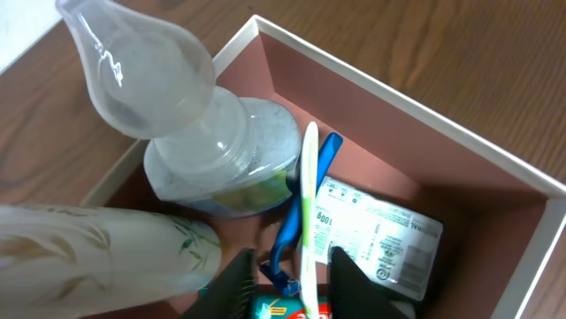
the bottle at (223, 150) camera range (millimetres) = 116
the toothbrush at (309, 159) camera range (millimetres) = 186
lateral and vertical TCP move to the bottle at (223, 150) (millimetres; count right and up as positive) = [-24, +25]
the toothbrush at (309, 159) sideways correction (millimetres; use signs: + is right) = +17
